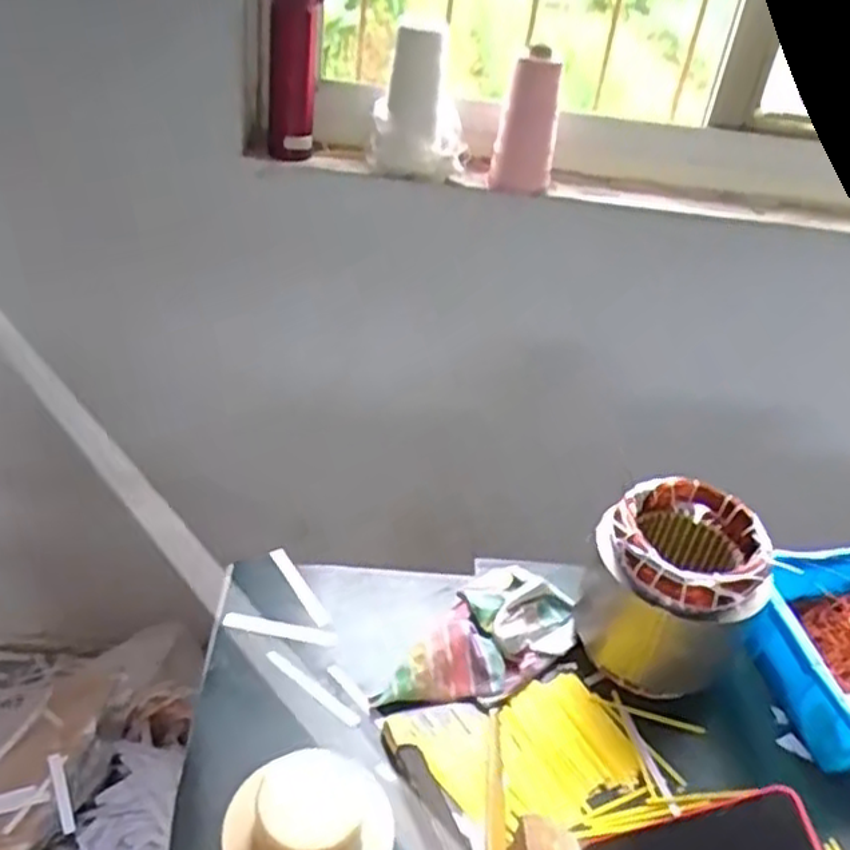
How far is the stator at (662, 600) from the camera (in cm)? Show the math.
Edges: (673, 475), (673, 698)
Actual size ≈ 21.3 cm
Apparent size = 698 - 475 = 223 px
Focal length ≈ 820 px
Distance = focal length * actual size / apparent size = 820 * 21.3 / 223 = 78.3 cm
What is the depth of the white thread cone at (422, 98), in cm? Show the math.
Edges: (433, 21), (412, 177)
Actual size ≈ 21.5 cm
Apparent size = sqrt((433 - 412)^2 + (177 - 21)^2) = 157 px
Distance = focal length * actual size / apparent size = 820 * 21.5 / 157 = 112.3 cm
